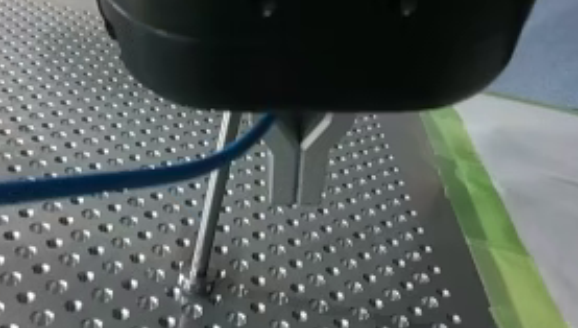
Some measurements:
In camera coordinates, the post located at (213, 201) has a depth of 27.5 centimetres.
The distance from the post located at (213, 201) to the surface at (105, 226) is 7.9 centimetres.
The distance between the lens and the surface at (439, 122) is 58.5 centimetres.
Between the surface at (67, 308) and the surface at (105, 226), the more distant from the lens is the surface at (105, 226).
The z-distance from the camera to the surface at (7, 149) is 36.3 centimetres.
The distance between the camera and the surface at (111, 270) comes out to 29.7 centimetres.
The camera is separated from the surface at (71, 86) by 46.2 centimetres.
The surface at (558, 310) lies at a distance from the surface at (7, 149) of about 32.4 centimetres.
